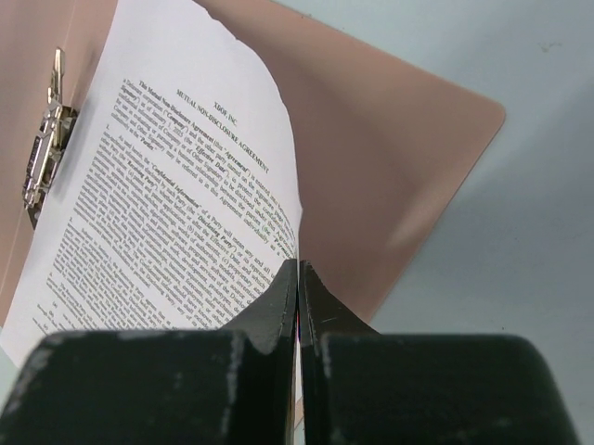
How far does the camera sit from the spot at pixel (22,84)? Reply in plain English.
By my estimate, the spot at pixel (22,84) is 26 centimeters from the camera.
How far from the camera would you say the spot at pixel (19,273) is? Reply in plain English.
The depth at the spot at pixel (19,273) is 28 centimeters.
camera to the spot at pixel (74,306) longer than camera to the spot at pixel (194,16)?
Yes.
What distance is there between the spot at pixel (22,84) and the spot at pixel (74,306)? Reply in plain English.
Measured point to point, the spot at pixel (22,84) and the spot at pixel (74,306) are 17 centimeters apart.
